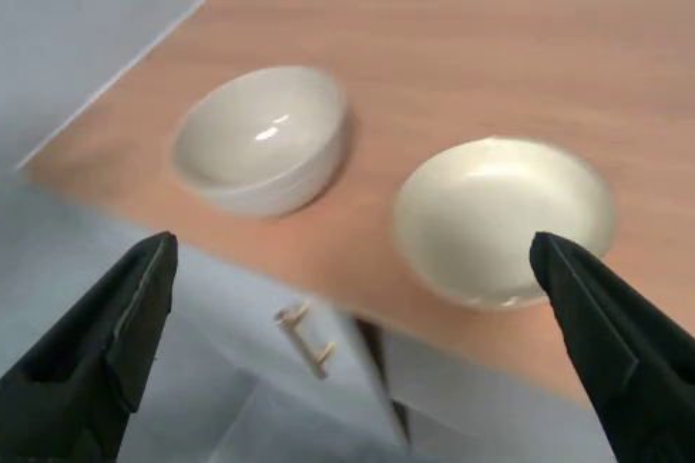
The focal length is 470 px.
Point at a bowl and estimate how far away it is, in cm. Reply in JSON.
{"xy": [503, 190], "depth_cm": 37.9}
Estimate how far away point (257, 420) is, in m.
1.131
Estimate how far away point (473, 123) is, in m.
0.449
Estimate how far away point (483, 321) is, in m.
0.323
